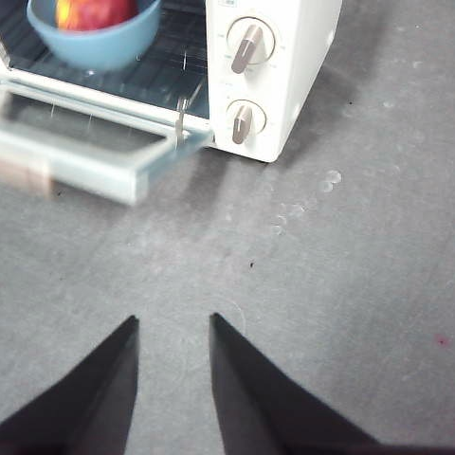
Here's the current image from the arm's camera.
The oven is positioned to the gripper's right.
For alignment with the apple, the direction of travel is left.
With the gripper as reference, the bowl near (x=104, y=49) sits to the left.
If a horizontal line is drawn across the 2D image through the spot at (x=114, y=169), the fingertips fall below it.
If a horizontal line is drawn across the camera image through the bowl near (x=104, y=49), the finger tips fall below it.
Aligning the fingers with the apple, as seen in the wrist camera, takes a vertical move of 11 cm up.
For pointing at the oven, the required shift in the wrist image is up.
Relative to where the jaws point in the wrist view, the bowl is 8 cm up.
